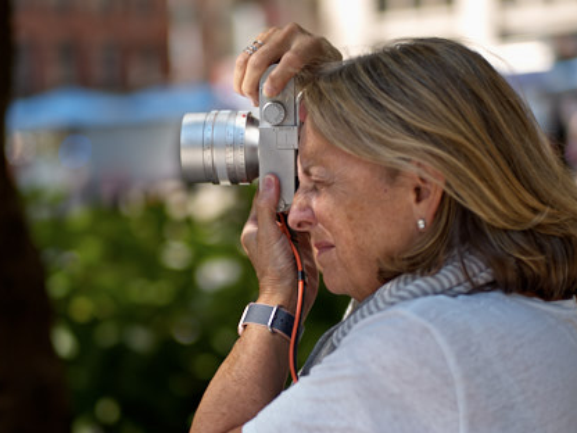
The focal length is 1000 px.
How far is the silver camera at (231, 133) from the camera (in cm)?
175.7
